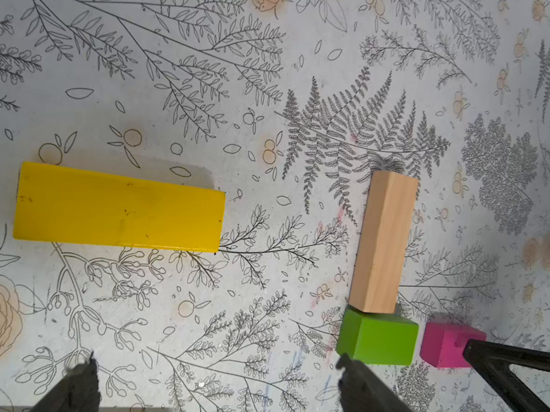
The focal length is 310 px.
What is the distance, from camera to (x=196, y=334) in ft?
0.55

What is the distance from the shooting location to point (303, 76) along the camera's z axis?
19.1cm

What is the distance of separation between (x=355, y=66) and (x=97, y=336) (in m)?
0.21

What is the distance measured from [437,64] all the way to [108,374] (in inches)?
11.34

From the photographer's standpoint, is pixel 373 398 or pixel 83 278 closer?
pixel 373 398

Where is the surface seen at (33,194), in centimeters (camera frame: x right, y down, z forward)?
(-9.5, -0.4, 10.7)

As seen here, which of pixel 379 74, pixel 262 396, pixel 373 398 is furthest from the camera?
pixel 379 74

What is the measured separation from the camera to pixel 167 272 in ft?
0.51

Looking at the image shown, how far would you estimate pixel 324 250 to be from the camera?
0.21 metres

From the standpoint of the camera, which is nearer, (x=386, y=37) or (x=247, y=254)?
(x=247, y=254)

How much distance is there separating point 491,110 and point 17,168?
0.34 m

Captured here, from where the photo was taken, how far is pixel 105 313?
0.459ft

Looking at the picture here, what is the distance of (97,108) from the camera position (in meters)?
0.13

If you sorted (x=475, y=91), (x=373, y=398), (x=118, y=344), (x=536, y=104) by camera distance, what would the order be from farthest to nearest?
(x=536, y=104)
(x=475, y=91)
(x=118, y=344)
(x=373, y=398)

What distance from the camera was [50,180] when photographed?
109mm

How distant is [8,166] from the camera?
11.1cm

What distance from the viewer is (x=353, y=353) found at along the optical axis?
0.22 metres

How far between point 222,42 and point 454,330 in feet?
0.87

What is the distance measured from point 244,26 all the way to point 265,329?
16.3cm

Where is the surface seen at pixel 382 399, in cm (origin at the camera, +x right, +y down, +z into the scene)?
(2.4, 4.4, 8.3)

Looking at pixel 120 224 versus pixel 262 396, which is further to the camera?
pixel 262 396

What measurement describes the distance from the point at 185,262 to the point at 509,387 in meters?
0.25

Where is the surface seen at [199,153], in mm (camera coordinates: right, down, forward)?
(-40, -26, 159)
